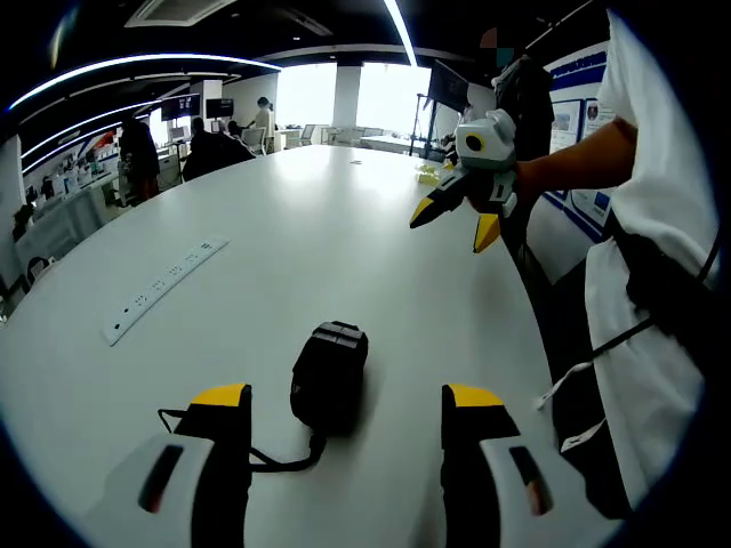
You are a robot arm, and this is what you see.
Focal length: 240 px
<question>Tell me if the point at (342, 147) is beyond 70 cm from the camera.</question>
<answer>Yes.</answer>
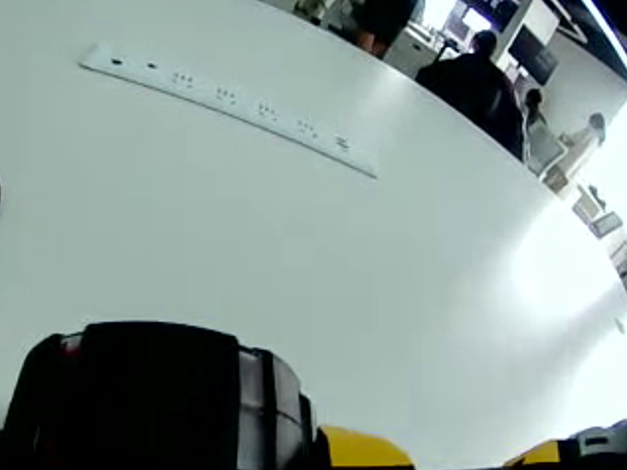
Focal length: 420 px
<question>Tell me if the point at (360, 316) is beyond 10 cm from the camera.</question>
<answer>Yes.</answer>
